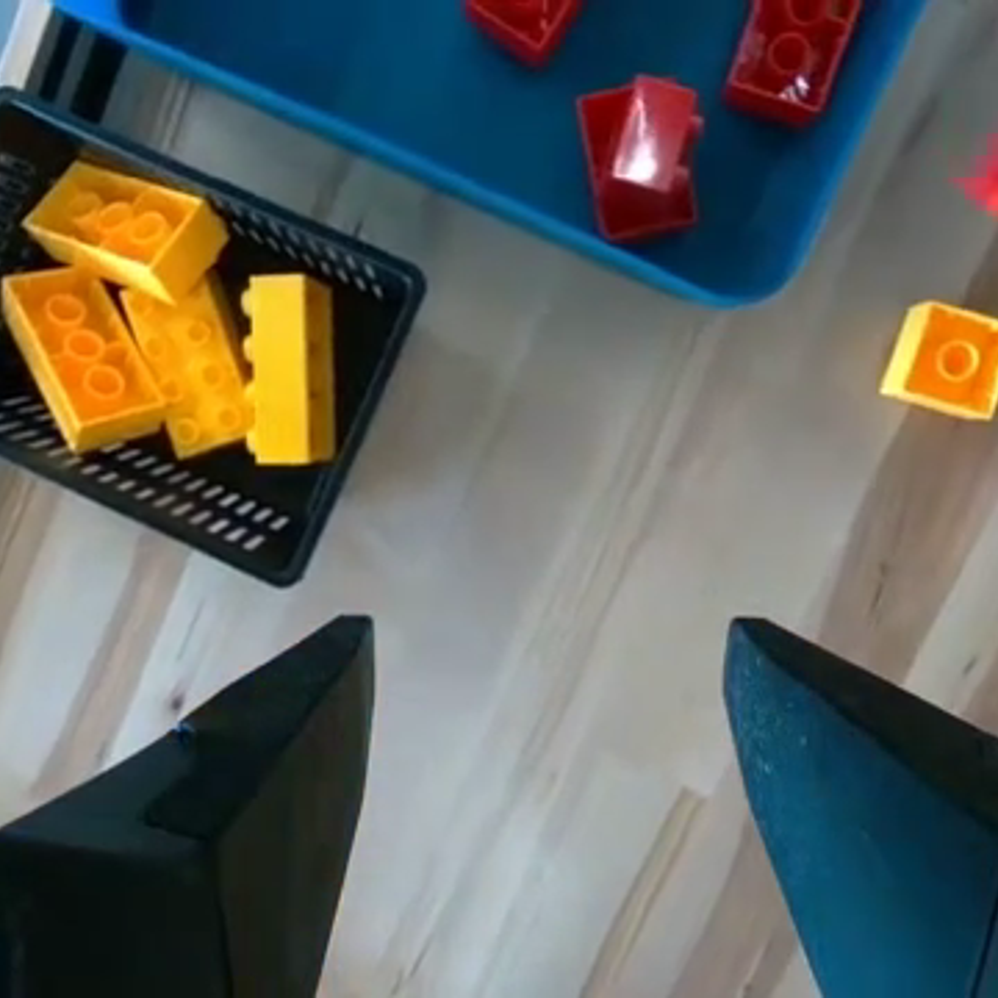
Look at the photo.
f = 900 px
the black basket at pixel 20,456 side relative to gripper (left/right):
left
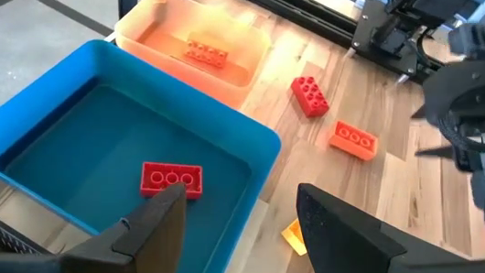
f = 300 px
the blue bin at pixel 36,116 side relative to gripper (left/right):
left
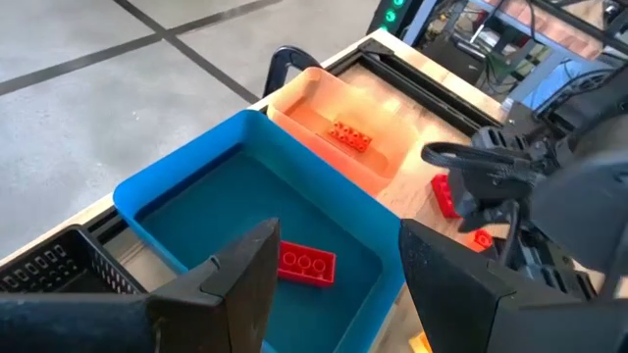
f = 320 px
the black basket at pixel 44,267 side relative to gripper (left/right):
left
